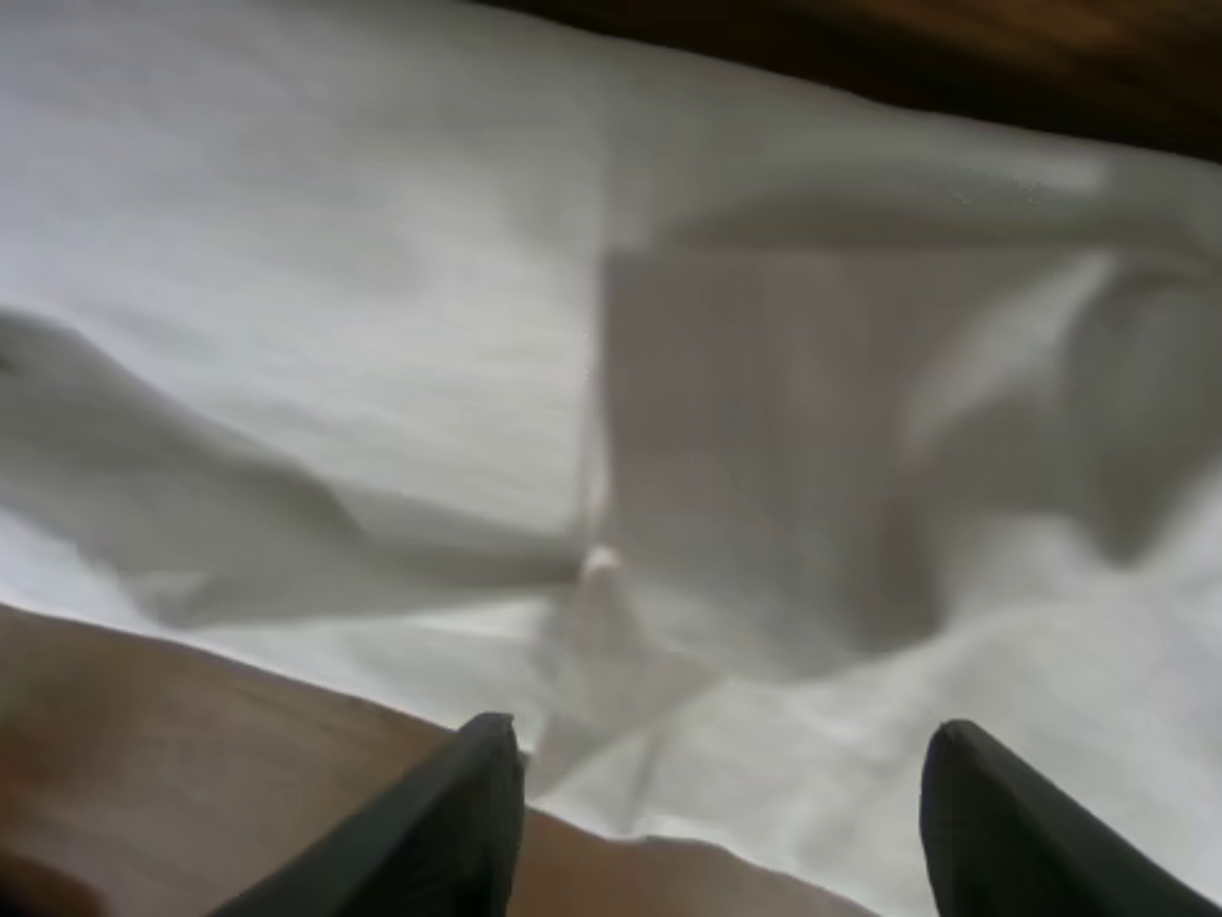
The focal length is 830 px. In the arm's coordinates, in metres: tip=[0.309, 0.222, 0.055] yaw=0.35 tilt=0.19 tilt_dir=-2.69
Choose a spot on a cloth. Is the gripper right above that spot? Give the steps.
Cloth: at (487, 255)
Where the gripper would land: (776, 536)
Gap right in the picture ≈ -0.050 m
Gap up in the picture ≈ 0.043 m
Picture right, in the arm's axes = (cos(yaw), sin(yaw)) = (cos(0.35), sin(0.35)) = (0.939, 0.343)
Picture up, in the arm's axes = (-sin(yaw), cos(yaw)) = (-0.343, 0.939)
Move = gap right × picture right + gap up × picture up = -0.050 × (0.939, 0.343) + 0.043 × (-0.343, 0.939) = (-0.062, 0.023) m
Target = tip + move = (0.309, 0.222) + (-0.062, 0.023) = (0.247, 0.245) m
Distance to move = √((-0.062)² + 0.023²) = 0.066 m
Lined up (within 0.02 m)? 0.066 ≥ 0.02, so no
